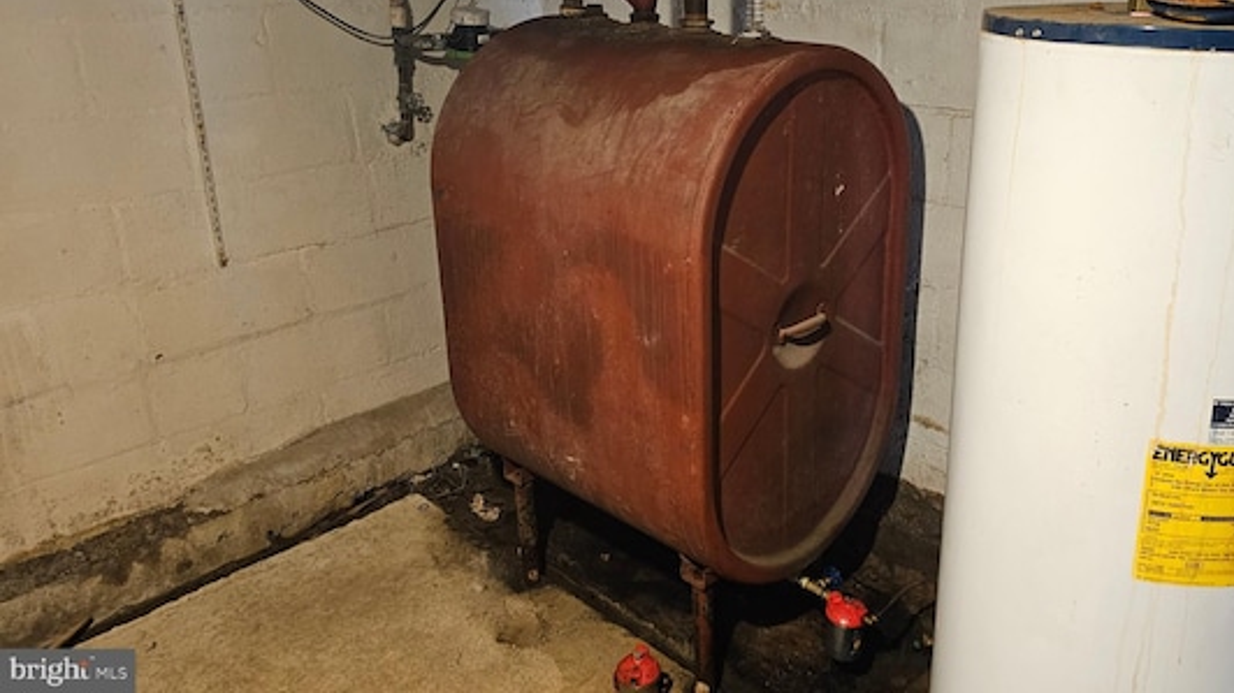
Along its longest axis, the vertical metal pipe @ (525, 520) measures 0.27 metres.
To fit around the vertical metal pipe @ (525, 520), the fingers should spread 0.05 metres.
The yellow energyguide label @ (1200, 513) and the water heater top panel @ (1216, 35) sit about 0.65 metres from each other.
